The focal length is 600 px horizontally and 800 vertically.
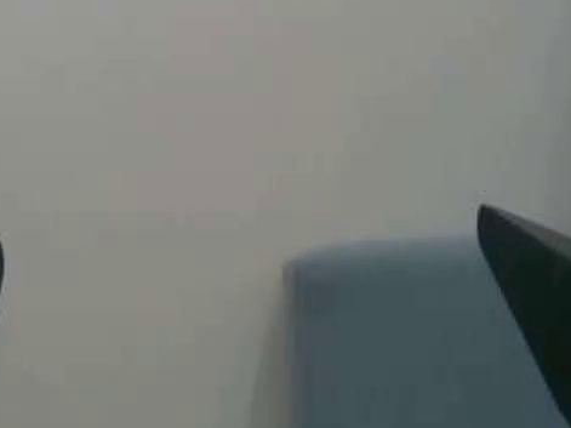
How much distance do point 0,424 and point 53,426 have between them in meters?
0.082

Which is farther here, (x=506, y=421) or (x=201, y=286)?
(x=201, y=286)

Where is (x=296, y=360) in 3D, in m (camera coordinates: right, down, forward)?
(0.011, 0.141, 0.788)

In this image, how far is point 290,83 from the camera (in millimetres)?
938

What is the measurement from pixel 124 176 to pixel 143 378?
23.4 centimetres

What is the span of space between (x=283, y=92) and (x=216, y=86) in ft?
0.341

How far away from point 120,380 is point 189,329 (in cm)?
12.0

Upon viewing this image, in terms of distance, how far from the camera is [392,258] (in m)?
0.803

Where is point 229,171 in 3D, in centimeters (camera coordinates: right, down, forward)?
(-8.8, -5.0, 92.3)

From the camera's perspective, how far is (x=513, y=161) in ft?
3.218

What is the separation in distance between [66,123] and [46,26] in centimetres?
12.2

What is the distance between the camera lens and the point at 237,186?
924 millimetres

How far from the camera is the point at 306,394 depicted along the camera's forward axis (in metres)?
0.775

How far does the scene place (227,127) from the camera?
0.924 m

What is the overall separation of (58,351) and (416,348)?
1.689 ft

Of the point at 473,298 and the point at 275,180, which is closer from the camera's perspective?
the point at 473,298

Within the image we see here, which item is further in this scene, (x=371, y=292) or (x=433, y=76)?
(x=433, y=76)

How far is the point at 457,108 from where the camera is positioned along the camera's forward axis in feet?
3.187

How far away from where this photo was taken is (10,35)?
88.5cm

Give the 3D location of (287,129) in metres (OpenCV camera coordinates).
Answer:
(0.001, -0.100, 0.936)

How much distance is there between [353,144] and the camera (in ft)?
3.112
